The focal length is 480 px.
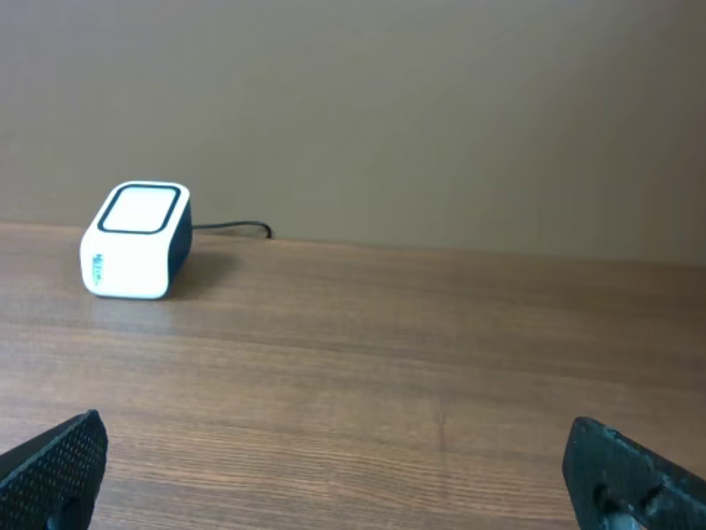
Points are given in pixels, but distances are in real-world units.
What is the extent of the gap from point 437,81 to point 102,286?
423 millimetres

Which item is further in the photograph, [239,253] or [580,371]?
[239,253]

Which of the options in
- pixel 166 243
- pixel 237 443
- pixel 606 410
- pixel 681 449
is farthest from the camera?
pixel 166 243

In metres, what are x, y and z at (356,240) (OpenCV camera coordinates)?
(0.004, -0.032, 0.634)

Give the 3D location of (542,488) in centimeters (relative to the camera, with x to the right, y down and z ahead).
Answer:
(12.0, 14.1, 30.6)

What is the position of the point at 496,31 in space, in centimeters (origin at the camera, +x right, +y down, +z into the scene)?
(15.5, -25.3, 51.9)

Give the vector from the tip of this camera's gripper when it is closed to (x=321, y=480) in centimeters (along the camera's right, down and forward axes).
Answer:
(-1.6, 10.1, 20.4)

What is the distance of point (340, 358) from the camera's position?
0.412 metres

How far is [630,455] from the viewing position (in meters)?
0.077

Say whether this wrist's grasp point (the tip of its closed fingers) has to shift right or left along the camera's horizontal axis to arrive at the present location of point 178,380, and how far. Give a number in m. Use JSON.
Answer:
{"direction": "left", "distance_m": 0.135}

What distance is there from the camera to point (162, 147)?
1.923 ft

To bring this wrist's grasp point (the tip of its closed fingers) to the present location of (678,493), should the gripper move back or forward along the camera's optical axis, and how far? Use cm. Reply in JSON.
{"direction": "back", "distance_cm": 2.9}

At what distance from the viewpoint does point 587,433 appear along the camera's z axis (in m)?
0.089

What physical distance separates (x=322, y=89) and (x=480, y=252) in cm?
28.6

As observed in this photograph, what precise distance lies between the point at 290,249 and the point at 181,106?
216 mm

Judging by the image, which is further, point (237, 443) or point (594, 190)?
point (594, 190)

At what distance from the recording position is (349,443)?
0.328 meters

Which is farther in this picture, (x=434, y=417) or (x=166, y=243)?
(x=166, y=243)

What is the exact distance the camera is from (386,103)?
55.6 centimetres

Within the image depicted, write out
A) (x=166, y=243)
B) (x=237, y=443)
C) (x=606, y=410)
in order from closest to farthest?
(x=237, y=443)
(x=606, y=410)
(x=166, y=243)

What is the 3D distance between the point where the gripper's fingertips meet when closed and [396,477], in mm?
236

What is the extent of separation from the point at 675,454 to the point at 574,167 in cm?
35.0

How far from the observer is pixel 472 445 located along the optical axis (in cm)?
33.5

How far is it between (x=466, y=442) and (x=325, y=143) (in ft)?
1.250

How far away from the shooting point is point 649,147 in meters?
0.569

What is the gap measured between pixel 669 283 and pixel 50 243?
762mm

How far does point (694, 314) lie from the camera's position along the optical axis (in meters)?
0.519
